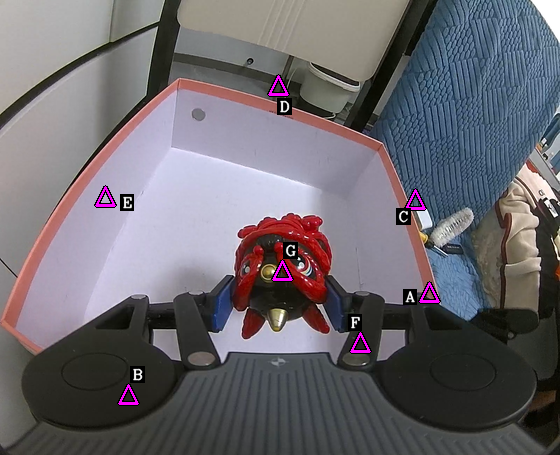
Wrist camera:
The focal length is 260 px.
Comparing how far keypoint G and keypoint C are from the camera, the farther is keypoint C.
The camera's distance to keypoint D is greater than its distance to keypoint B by 146.4 centimetres.
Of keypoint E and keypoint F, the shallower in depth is keypoint F.
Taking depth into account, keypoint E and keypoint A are 29.6 centimetres apart.
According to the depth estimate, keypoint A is 20.2 centimetres from the camera.
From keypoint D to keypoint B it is 170.3 centimetres.
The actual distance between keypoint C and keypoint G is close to 41.0 centimetres.
